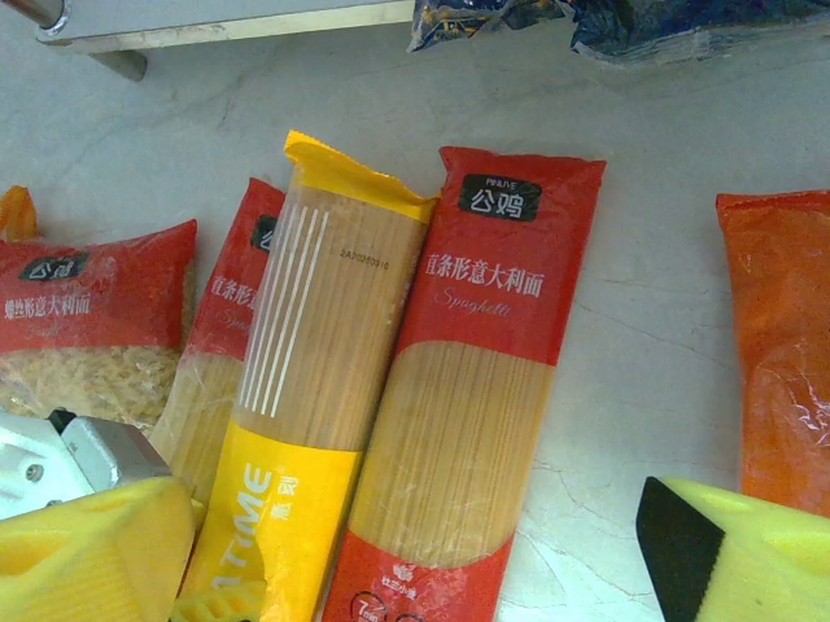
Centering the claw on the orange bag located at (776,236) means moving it 14.6 cm right and 1.0 cm up.
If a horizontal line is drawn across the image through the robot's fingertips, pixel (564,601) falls below it.
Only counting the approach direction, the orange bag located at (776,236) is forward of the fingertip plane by 12.9 cm.
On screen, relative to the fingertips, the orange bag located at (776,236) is higher.
